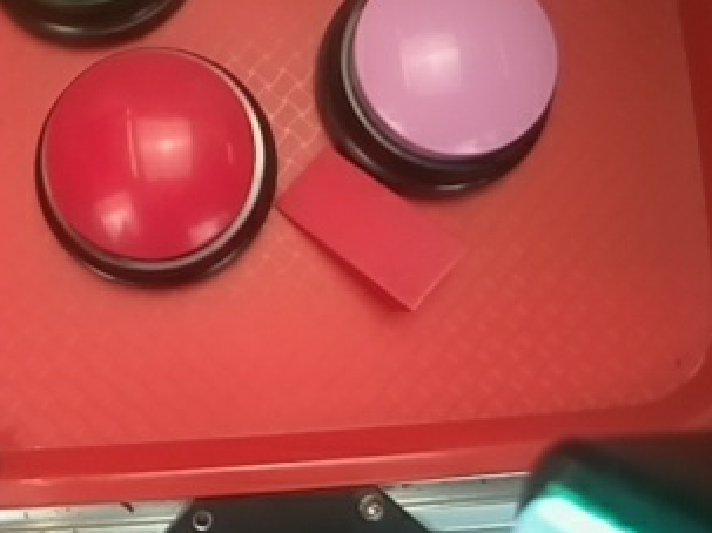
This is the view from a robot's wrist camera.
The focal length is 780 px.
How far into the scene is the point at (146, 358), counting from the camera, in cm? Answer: approx. 27.6 cm
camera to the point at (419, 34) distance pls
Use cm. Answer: approx. 26.8 cm
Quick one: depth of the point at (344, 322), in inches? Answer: approx. 11.4 in
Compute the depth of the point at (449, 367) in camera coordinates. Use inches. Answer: approx. 11.7 in
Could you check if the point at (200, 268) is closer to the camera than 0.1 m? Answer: no
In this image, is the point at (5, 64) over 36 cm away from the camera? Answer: no
